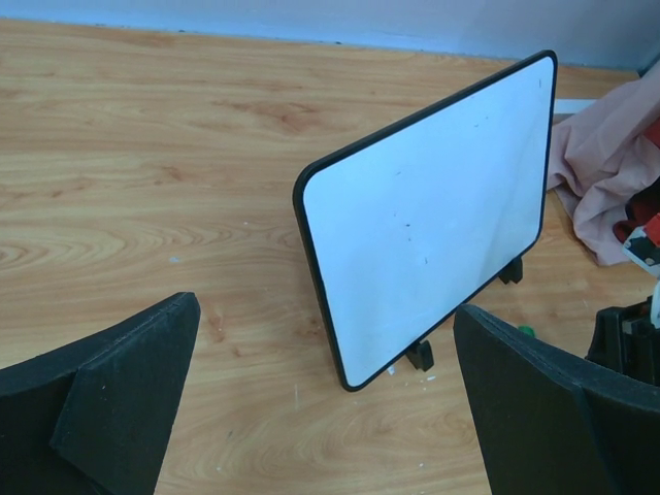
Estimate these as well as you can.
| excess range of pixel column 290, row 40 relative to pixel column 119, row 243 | 22 centimeters. |
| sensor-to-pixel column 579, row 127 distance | 56 centimeters. |
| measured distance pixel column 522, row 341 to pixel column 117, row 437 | 9 centimeters. |
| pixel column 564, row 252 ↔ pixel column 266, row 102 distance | 42 centimeters. |
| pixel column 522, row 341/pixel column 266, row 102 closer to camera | Pixel column 522, row 341. |
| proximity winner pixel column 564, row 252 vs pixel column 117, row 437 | Pixel column 117, row 437. |
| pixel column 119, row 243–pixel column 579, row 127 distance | 55 centimeters. |
